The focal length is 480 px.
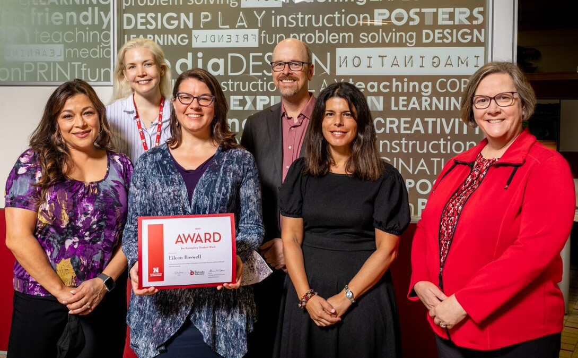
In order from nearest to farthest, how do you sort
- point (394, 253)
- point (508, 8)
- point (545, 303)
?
point (545, 303)
point (394, 253)
point (508, 8)

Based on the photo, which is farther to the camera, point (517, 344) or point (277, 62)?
point (277, 62)

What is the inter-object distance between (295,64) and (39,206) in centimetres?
137

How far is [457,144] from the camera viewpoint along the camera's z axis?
3156mm

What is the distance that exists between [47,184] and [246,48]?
5.92 ft

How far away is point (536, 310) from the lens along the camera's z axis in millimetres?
1540

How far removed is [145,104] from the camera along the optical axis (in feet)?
8.19

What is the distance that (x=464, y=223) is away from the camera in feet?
5.30

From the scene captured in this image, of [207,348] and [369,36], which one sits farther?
[369,36]

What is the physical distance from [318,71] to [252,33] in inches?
20.5

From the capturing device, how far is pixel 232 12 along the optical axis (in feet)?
10.7

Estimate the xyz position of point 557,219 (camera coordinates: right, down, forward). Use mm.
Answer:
(825, 123, 1485)

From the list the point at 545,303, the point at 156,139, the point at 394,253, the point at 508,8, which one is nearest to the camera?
the point at 545,303

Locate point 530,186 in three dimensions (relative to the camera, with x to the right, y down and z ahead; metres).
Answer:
(0.76, 0.02, 1.52)

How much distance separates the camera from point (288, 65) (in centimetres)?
249

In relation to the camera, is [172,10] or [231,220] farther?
[172,10]

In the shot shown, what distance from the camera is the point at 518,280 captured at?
1501 mm

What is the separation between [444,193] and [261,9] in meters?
2.02

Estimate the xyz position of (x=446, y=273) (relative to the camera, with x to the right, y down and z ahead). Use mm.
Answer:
(546, 329, 1680)

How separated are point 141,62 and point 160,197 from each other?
98cm

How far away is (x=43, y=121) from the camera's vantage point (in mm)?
1965

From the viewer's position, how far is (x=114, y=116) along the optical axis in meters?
2.47

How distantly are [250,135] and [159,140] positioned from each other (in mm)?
477
